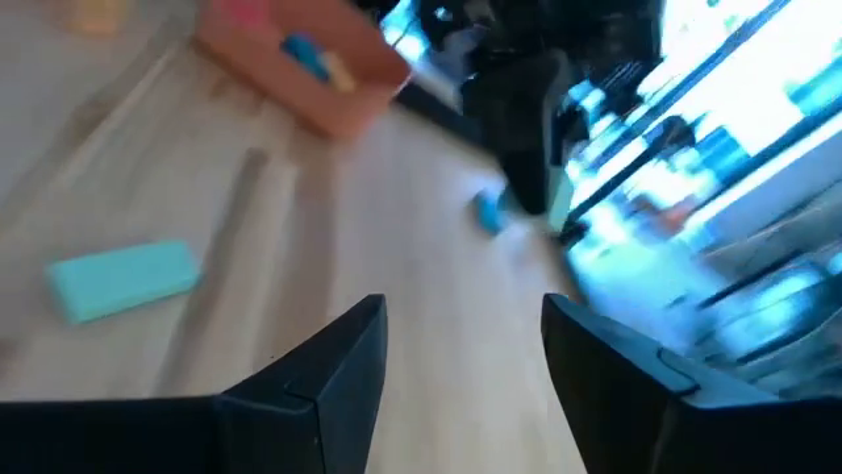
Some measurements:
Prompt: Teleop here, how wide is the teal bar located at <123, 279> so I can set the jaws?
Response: It measures about 3.2 cm.

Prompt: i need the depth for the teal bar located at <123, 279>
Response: The depth is 21.8 cm.

